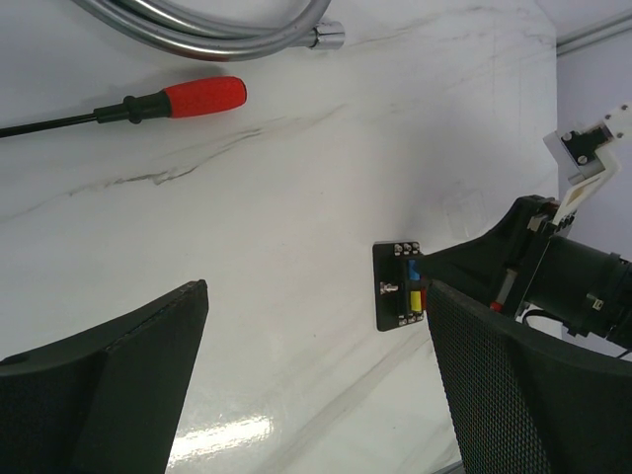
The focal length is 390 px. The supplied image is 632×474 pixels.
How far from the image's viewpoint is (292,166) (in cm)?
31.8

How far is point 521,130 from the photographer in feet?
2.031

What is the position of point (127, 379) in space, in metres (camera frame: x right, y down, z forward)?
(-0.045, 0.034, 0.092)

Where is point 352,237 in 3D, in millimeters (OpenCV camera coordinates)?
(33, -1, 359)

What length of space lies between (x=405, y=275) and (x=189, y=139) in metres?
0.232

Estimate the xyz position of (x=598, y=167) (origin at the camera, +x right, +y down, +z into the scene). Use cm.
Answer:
(18.8, -4.7, 25.3)

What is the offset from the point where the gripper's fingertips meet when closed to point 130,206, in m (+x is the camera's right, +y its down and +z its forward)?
(-0.108, -0.038, 0.087)

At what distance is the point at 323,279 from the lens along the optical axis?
0.334m

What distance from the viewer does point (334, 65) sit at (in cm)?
35.4

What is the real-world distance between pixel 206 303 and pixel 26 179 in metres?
0.135

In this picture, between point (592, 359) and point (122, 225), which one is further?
point (122, 225)

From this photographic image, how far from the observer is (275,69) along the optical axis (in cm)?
31.1

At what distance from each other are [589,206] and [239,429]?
28.96 inches

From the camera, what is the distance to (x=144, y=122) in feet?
0.799

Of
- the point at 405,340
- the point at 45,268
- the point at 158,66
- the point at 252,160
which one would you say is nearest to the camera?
the point at 45,268

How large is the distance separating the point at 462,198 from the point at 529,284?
9.00 inches

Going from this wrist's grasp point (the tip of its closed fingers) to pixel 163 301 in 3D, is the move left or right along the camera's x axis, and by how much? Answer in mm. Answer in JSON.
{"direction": "left", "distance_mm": 41}

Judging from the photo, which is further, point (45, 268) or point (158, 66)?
point (158, 66)

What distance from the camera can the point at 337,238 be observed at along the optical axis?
34.7cm

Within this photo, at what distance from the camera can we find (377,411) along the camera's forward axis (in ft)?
1.218

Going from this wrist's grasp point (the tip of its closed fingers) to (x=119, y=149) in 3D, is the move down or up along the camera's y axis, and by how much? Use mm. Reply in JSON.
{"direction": "up", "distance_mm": 72}

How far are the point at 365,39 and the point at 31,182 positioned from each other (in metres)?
0.319

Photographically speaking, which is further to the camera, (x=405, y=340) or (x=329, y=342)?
(x=405, y=340)

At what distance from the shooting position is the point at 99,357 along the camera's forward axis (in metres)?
0.081

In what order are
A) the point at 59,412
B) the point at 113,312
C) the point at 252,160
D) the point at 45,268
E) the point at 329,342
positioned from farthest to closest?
the point at 329,342 > the point at 252,160 > the point at 113,312 > the point at 45,268 > the point at 59,412

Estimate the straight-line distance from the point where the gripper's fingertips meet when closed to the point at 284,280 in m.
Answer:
0.160

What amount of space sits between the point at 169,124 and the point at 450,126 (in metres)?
0.352
